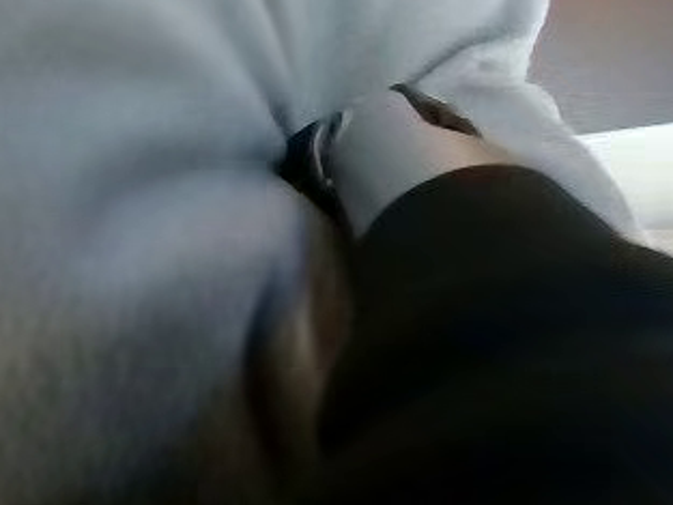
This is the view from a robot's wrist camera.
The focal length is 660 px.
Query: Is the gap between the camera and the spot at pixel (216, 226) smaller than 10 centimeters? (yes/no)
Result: Yes.
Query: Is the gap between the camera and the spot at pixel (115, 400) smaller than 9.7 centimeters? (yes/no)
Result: Yes.
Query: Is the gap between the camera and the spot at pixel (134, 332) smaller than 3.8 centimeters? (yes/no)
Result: No.
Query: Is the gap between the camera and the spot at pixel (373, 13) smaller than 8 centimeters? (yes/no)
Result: No.
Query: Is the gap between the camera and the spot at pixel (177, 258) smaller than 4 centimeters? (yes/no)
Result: No.
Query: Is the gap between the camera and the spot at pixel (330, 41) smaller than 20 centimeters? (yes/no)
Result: Yes.
